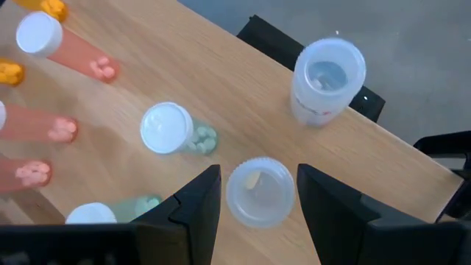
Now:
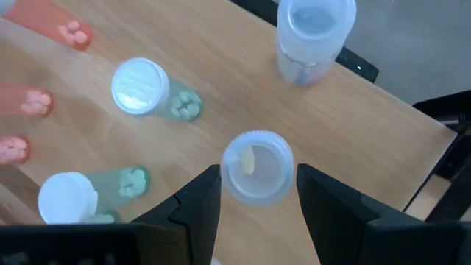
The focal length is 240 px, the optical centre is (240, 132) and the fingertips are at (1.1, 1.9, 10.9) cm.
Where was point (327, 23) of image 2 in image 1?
[339, 82]
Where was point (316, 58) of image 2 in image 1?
[327, 109]
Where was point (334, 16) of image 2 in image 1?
[346, 76]
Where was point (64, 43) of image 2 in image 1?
[93, 77]
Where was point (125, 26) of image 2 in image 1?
[150, 63]
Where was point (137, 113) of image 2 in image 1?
[163, 153]
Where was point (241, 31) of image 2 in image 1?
[256, 72]
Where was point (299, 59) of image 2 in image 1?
[311, 107]
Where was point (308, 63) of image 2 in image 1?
[320, 112]
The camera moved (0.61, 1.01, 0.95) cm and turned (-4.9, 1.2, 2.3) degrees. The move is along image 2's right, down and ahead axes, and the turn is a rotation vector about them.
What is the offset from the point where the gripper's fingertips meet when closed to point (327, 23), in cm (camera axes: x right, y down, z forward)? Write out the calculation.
In image 1: (339, 82)
Lens distortion: small
Without the rotation = (339, 82) rotated by (4.9, -1.2, -2.3) degrees = (333, 57)
Shift in y = 57 − 23 = 34 px
Pixels from centre = 57 − 132 = -75 px
Depth = (focal length × move down − pixels from centre × move ahead) / shift = (240 × 1.01 − (-75) × 0.95) / 34 = (242.4 − (-71.25)) / 34 = 313.65 / 34 = 9.2 cm
Right of the camera = (x − centre x) × depth / focal length = (327 − 240) × 9.2 / 240 = 3.3 cm
Down from the camera = (y − centre y) × depth / focal length = (23 − 132) × 9.2 / 240 = -4.2 cm
From the fingertips = (right, down, depth) − fingertips = (3.3, -4.2, 9.2) − (1.1, 1.9, 10.9) = (2.2, -6.1, -1.7) cm
Between the fingers? no
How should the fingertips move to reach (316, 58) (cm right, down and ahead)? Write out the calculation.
In image 1: (327, 109)
Lens distortion: small
Without the rotation = (327, 109) rotated by (4.9, -1.2, -2.3) degrees = (321, 85)
Shift in y = 85 − 58 = 27 px
Pixels from centre = 85 − 132 = -47 px
Depth = (focal length × move down − pixels from centre × move ahead) / shift = (240 × 1.01 − (-47) × 0.95) / 27 = (242.4 − (-44.65)) / 27 = 287.05 / 27 = 10.6 cm
Right of the camera = (x − centre x) × depth / focal length = (316 − 240) × 10.6 / 240 = 3.4 cm
Down from the camera = (y − centre y) × depth / focal length = (58 − 132) × 10.6 / 240 = -3.3 cm
From the fingertips = (right, down, depth) − fingertips = (3.4, -3.3, 10.6) − (1.1, 1.9, 10.9) = (2.3, -5.2, -0.3) cm
Between the fingers? no
